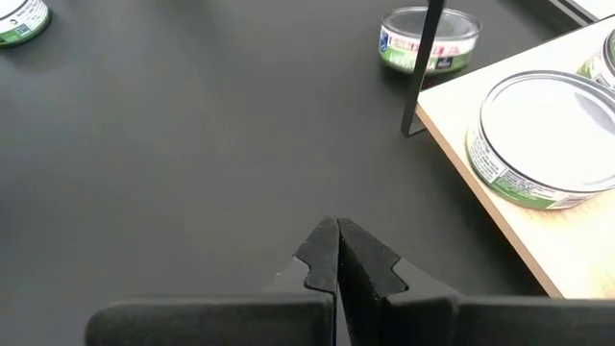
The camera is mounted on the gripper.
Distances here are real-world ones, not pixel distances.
Please give distance of the spot at column 498, row 119 from the spot at column 305, row 75. Roughly is fine. Reply in plain English. Answer: Straight-line distance, the spot at column 498, row 119 to the spot at column 305, row 75: 19 centimetres.
For this image, determine the depth of the spot at column 498, row 119. Roughly is fine. Use a full sentence. Answer: The spot at column 498, row 119 sits 19 centimetres from the camera.
how far is the spot at column 281, row 52 from the spot at column 54, row 315 in real life
Roughly is fine. Use a full sentence. Answer: Measured point to point, the spot at column 54, row 315 and the spot at column 281, row 52 are 31 centimetres apart.
how much farther is the spot at column 305, row 75 compared to the spot at column 179, row 179
Roughly is fine. Use a full sentence. Answer: Relative to the spot at column 179, row 179, the spot at column 305, row 75 is further back by 4 centimetres.
Guess how far the spot at column 73, row 166 is from the lens. Roughly is fine. Use a full sentence. Answer: The camera depth at the spot at column 73, row 166 is 29 centimetres.
